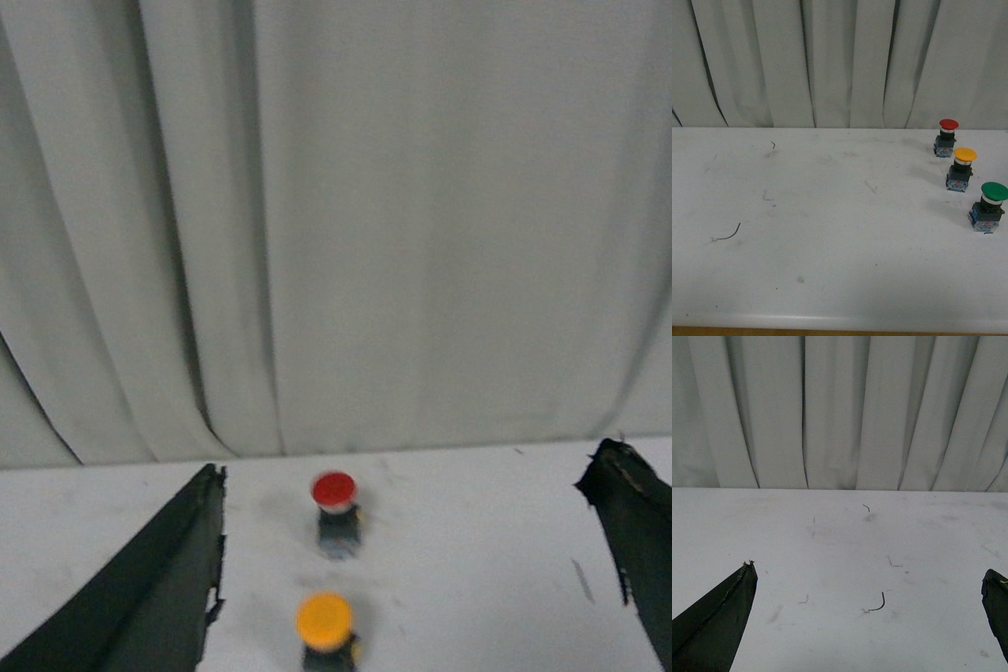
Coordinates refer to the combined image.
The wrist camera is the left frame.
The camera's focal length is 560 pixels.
* **lateral gap from the jaws to the yellow button near column 326, row 626:** left: 1.7 cm
* **the yellow button near column 326, row 626 distance from viewpoint:** 36.7 cm
* **the yellow button near column 326, row 626 vertical alignment error from the gripper axis, hand camera:** down: 27.7 cm
